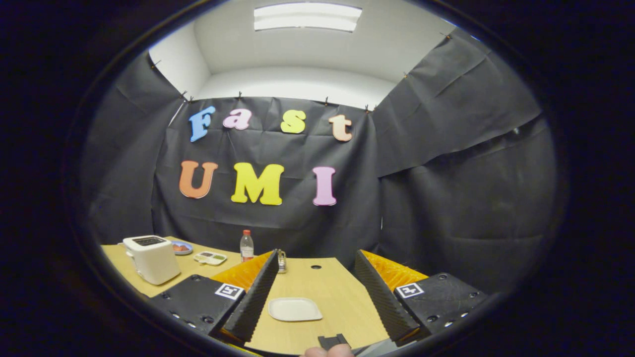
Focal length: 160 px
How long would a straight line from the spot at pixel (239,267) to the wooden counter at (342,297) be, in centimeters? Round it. Best guess: 50 centimeters.
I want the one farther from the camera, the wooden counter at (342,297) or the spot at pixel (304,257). I think the spot at pixel (304,257).
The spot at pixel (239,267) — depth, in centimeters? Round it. It's 10 centimeters away.
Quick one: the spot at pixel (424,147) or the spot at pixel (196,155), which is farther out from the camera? The spot at pixel (196,155).
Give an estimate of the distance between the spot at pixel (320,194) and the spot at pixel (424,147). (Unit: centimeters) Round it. About 77 centimeters apart.
